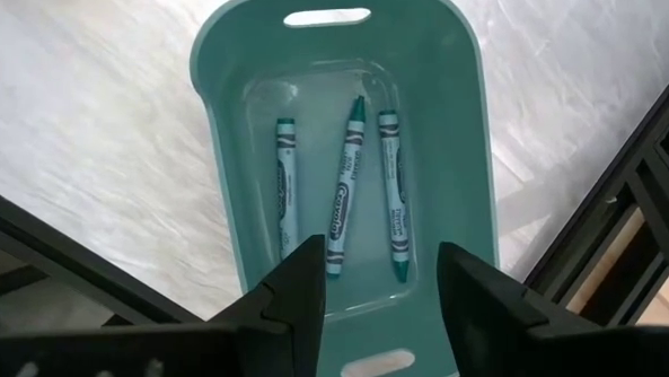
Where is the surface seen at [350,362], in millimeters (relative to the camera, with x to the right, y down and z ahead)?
(7, 80, 164)

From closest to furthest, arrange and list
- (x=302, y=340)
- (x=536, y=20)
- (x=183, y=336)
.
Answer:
(x=183, y=336)
(x=302, y=340)
(x=536, y=20)

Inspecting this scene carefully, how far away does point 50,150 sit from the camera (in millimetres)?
173

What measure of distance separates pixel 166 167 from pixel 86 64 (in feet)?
0.191

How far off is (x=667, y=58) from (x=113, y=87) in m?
0.332

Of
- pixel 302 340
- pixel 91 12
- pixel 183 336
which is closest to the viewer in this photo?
pixel 183 336

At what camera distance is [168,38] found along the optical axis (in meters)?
0.182

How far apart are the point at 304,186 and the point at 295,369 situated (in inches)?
4.82

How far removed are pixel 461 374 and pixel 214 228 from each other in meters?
0.143

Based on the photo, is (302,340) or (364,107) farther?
(364,107)

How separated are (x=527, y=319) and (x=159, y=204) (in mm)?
175

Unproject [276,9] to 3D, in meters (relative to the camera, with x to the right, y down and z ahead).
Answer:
(-0.020, -0.063, 0.129)

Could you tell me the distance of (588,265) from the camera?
8.28 inches

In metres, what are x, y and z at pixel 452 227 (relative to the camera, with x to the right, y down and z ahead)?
(0.056, 0.018, 0.168)

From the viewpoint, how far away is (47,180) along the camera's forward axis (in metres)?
0.173

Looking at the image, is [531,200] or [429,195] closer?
[429,195]

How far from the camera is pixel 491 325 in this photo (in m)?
0.070

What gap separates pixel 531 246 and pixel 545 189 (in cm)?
3.7

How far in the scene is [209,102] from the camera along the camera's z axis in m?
0.135

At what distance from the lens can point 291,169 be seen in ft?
0.587

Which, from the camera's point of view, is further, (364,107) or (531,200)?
(531,200)

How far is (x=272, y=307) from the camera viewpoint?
0.064 m

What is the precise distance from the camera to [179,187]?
18.6 cm
